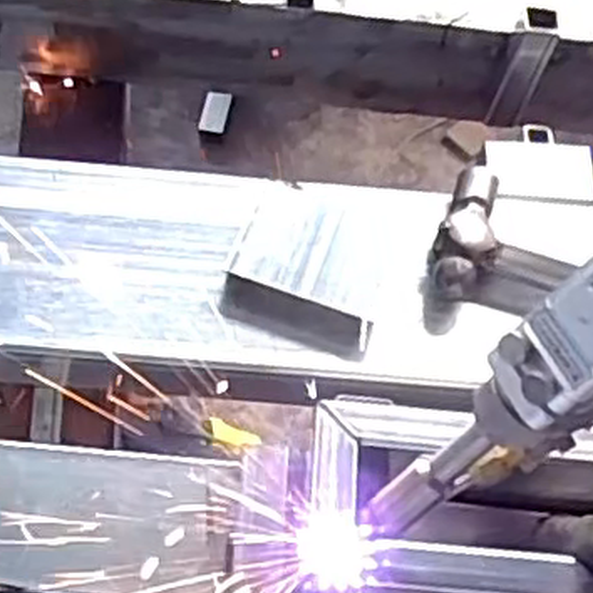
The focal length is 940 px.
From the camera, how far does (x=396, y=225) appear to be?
643mm

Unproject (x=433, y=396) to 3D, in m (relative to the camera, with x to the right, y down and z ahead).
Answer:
(0.083, 0.061, 0.589)

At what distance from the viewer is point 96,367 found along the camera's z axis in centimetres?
57.6

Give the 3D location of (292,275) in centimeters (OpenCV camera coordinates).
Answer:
(-0.3, -1.3, 58.6)

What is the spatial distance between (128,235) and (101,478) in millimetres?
177

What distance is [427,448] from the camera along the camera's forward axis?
1.405 feet

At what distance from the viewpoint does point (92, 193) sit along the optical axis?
2.048ft

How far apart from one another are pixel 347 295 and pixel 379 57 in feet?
0.741

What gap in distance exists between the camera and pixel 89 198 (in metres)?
0.623

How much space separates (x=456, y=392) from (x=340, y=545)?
215 millimetres

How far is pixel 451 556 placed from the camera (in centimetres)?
40.6

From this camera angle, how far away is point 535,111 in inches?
29.59

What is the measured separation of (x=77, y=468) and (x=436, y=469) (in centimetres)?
22.5

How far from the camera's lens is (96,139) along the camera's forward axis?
2.418 feet

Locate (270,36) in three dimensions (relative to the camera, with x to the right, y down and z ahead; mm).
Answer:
(-20, -196, 707)

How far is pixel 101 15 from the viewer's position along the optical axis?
689 millimetres

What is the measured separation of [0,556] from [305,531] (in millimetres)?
176
